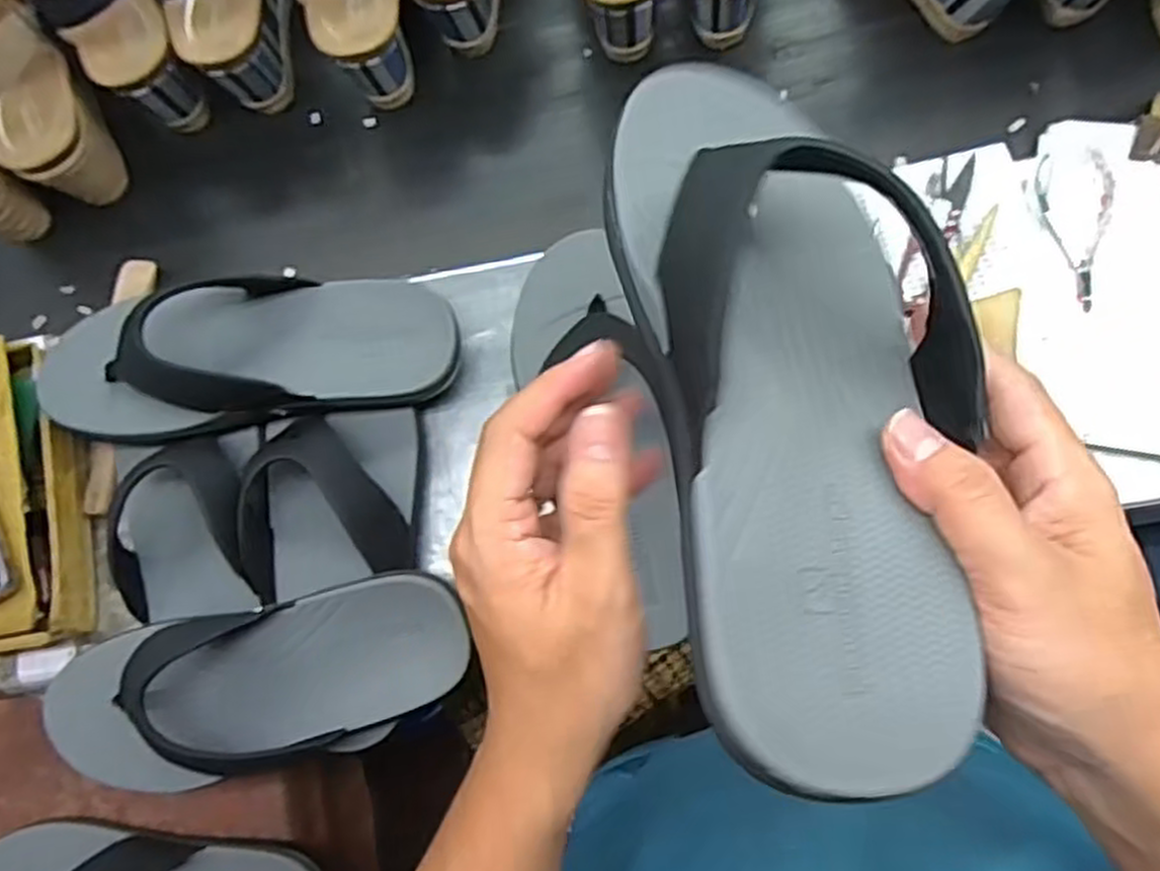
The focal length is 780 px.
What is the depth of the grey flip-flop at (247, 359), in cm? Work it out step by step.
Endpoints: (36, 383), (457, 324)
Actual size ≈ 27.0 cm
Apparent size = √((457 - 36)² + (383 - 324)²) = 425 px
Distance = focal length · actual size / apparent size = 780 · 27.0 / 425 = 49.6 cm
